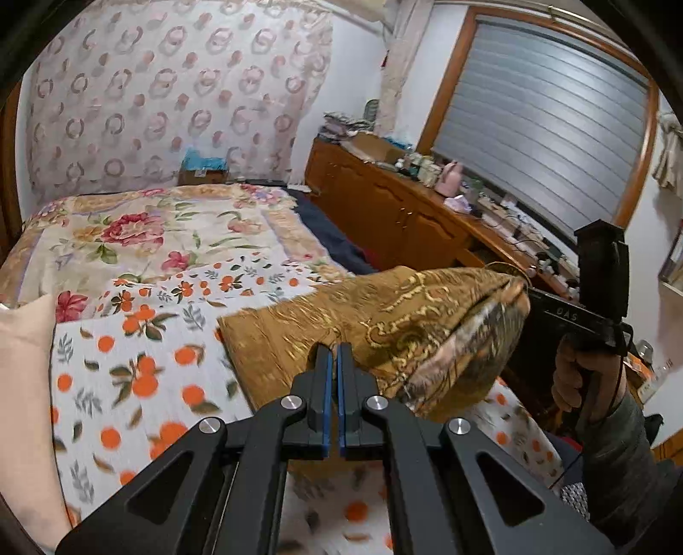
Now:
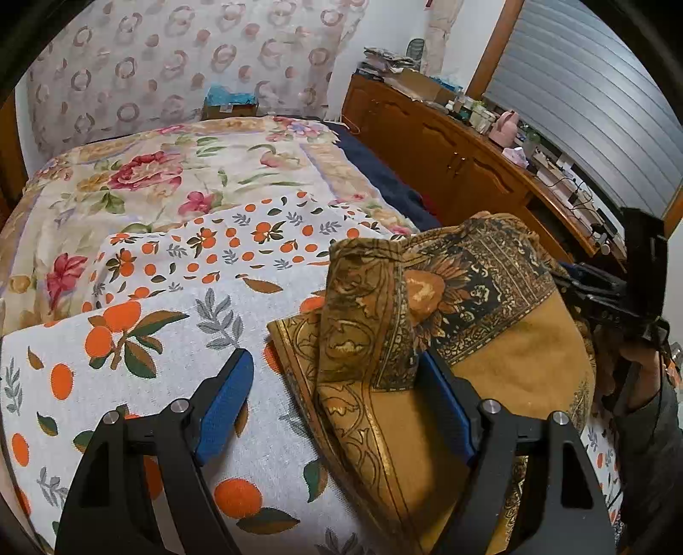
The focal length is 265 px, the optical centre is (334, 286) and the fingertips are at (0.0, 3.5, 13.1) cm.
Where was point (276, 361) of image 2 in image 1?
[220, 336]
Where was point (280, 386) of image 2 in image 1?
[220, 346]
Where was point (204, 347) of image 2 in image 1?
[186, 329]
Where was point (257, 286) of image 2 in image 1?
[215, 305]
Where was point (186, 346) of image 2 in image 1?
[177, 328]
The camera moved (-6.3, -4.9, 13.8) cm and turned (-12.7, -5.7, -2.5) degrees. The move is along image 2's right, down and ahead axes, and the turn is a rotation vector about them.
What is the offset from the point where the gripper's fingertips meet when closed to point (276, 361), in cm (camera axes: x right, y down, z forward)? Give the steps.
In image 1: (220, 336)
Lens distortion: small
Corrected for the turn = (220, 336) rotated by (12.7, 5.7, 2.5) degrees = (251, 272)
Disparity in y = 272 - 361 = -89 px
Pixels from centre = 272 - 286 = -14 px
Depth = (focal length * move down - pixels from centre * move ahead) / disparity = (265 * (-4.9) - (-14) * 13.8) / (-89) = (-1298.5 - (-193.2)) / (-89) = -1105.3 / (-89) = 12.4 cm
Right of the camera: about -2.9 cm
Down from the camera: about 3.7 cm
From the fingertips = (right, down, depth) - fingertips = (-2.9, 3.7, 12.4) - (0.0, 3.5, 13.1) = (-2.9, 0.2, -0.7) cm
Between the fingers? maybe
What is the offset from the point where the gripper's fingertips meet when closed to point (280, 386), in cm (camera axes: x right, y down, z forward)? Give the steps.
In image 1: (220, 346)
Lens distortion: small
Corrected for the turn = (220, 346) rotated by (12.7, 5.7, 2.5) degrees = (251, 281)
Disparity in y = 281 - 386 = -105 px
Pixels from centre = 281 - 286 = -5 px
Depth = (focal length * move down - pixels from centre * move ahead) / disparity = (265 * (-4.9) - (-5) * 13.8) / (-105) = (-1298.5 - (-69)) / (-105) = -1229.5 / (-105) = 11.7 cm
Right of the camera: about -2.6 cm
Down from the camera: about 4.7 cm
From the fingertips = (right, down, depth) - fingertips = (-2.6, 4.7, 11.7) - (0.0, 3.5, 13.1) = (-2.6, 1.2, -1.4) cm
Between the fingers? maybe
